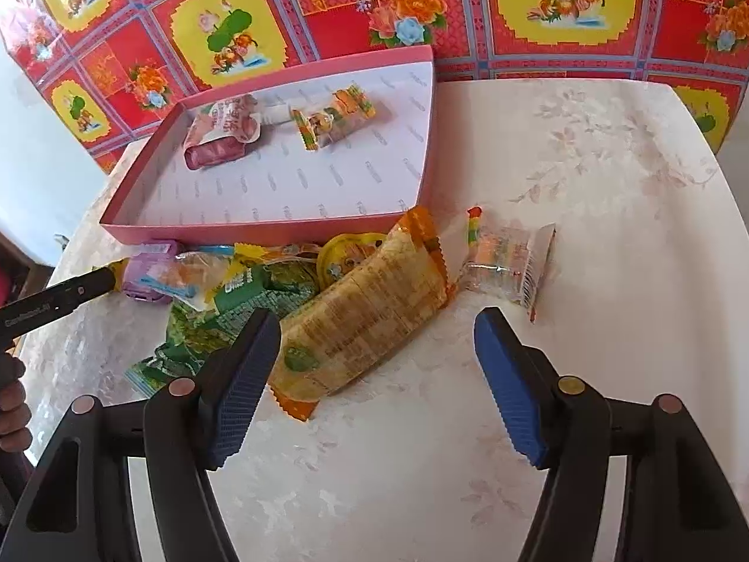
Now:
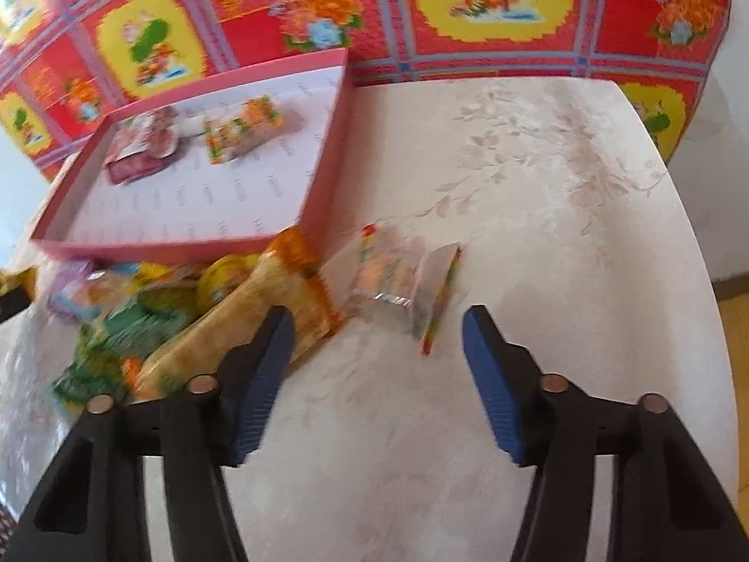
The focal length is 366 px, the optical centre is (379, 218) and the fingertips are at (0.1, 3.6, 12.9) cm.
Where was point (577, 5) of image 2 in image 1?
[638, 14]
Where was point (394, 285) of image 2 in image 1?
[507, 259]
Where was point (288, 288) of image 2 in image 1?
[416, 261]
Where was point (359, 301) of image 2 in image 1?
[474, 274]
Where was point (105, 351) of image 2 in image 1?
[211, 329]
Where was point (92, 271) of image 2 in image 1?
[178, 252]
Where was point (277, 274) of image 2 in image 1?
[408, 248]
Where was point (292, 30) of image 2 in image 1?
[379, 26]
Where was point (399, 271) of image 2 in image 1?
[509, 247]
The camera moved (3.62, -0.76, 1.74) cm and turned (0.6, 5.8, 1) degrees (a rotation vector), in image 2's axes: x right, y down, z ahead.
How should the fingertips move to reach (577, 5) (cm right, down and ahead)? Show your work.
Same point in image 1: (638, 14)
Lens distortion: too large to triangulate
Depth ≈ 20.0 cm
Right of the camera ≈ 14.1 cm
Down from the camera ≈ -15.2 cm
Offset = (right, down, depth) - fingertips = (14.1, -15.2, 20.0) - (0.1, 3.6, 12.9) = (14.0, -18.8, 7.1) cm
Between the fingers? no
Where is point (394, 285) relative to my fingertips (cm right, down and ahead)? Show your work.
Same point in image 1: (507, 259)
Lens distortion: too large to triangulate
Depth ≈ 14.7 cm
Right of the camera = (x - centre x) × depth / focal length = (394 - 379) × 14.7 / 366 = 0.6 cm
Down from the camera = (y - centre y) × depth / focal length = (285 - 218) × 14.7 / 366 = 2.7 cm
Offset = (right, down, depth) - fingertips = (0.6, 2.7, 14.7) - (0.1, 3.6, 12.9) = (0.5, -0.9, 1.8) cm
Between the fingers? no
